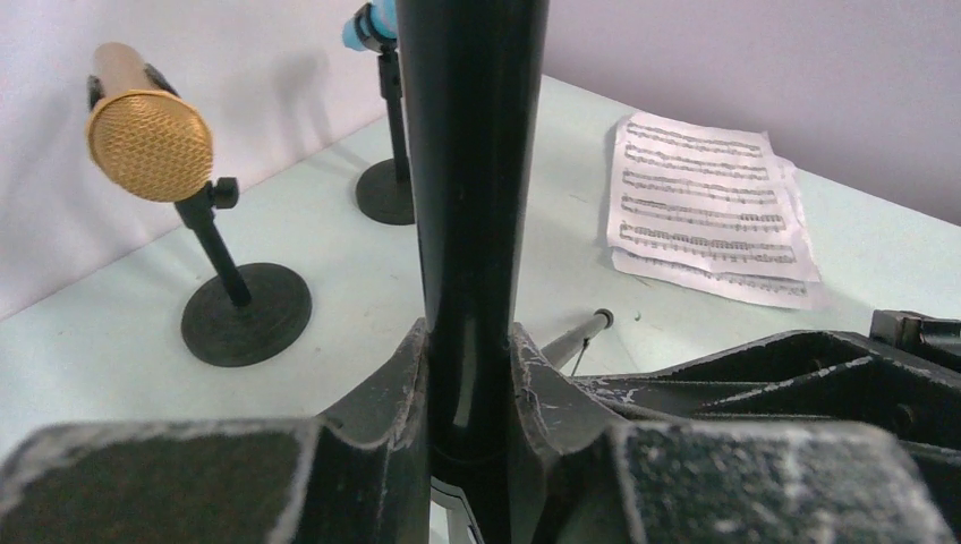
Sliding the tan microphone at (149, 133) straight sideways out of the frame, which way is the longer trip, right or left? right
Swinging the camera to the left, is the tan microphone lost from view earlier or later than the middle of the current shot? later
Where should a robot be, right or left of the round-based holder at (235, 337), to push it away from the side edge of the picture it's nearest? left
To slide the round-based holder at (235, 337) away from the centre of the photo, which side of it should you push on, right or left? right
